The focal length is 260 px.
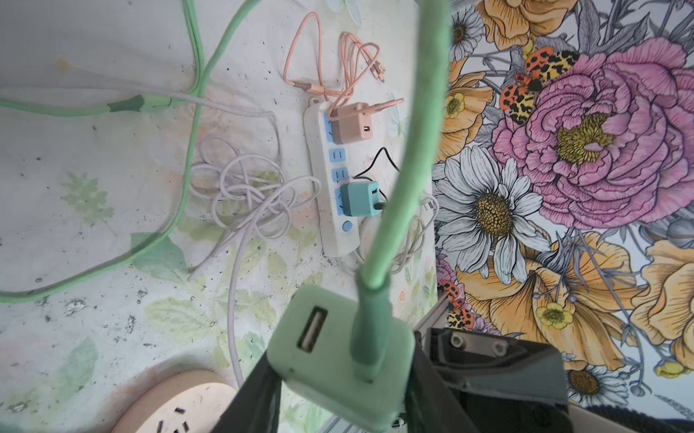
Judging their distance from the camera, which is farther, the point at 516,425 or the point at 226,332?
the point at 226,332

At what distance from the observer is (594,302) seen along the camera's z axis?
57.5 centimetres

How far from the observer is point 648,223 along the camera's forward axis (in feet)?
1.680

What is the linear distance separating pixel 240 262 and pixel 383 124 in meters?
0.356

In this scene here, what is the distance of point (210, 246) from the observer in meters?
0.244

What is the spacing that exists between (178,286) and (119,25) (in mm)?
196

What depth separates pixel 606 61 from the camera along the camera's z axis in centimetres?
52.0

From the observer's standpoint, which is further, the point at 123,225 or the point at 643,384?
the point at 643,384

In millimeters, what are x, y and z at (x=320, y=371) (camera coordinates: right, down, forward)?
(-7, 40, 73)

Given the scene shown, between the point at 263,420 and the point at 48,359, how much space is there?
0.639ft

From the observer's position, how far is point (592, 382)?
595 mm

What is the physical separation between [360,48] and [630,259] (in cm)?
65.3

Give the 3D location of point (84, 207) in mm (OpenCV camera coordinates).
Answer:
(-183, -6, 177)

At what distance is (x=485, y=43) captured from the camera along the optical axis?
2.106 ft

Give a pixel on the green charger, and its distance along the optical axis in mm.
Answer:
[315, 362], 74 mm

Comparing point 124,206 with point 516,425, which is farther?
point 124,206

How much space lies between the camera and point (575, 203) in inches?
22.61

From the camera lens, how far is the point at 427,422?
0.238ft
